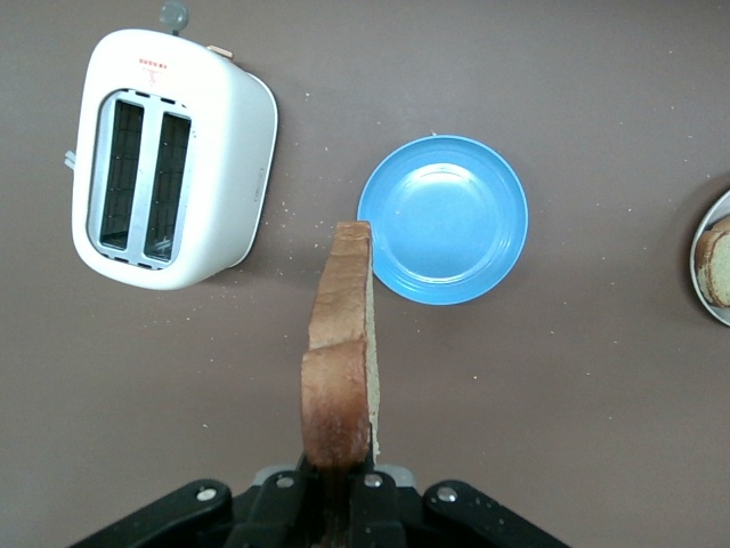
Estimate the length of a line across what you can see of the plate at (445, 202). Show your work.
Real span ≈ 19.7 cm
Opposite edges: (420, 138), (469, 299)
Span in pixels = √((469 − 420)² + (299 − 138)²) = 168 px
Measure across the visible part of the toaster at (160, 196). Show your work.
Real span ≈ 21.5 cm
Opposite edges: (139, 285), (197, 44)
Span in pixels = √((197 − 139)² + (285 − 44)²) = 248 px
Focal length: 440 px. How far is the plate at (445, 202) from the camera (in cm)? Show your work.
Distance = focal length × real span ÷ span in pixels = 440 × 19.7 ÷ 168 = 51.6 cm
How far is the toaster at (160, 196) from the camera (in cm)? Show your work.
Distance = focal length × real span ÷ span in pixels = 440 × 21.5 ÷ 248 = 38.1 cm
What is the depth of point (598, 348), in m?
0.57
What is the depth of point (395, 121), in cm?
51.6
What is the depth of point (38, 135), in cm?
53.6
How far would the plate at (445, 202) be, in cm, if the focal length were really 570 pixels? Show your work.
Distance = focal length × real span ÷ span in pixels = 570 × 19.7 ÷ 168 = 66.8 cm
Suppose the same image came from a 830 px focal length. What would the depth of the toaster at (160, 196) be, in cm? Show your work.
Distance = focal length × real span ÷ span in pixels = 830 × 21.5 ÷ 248 = 72.0 cm
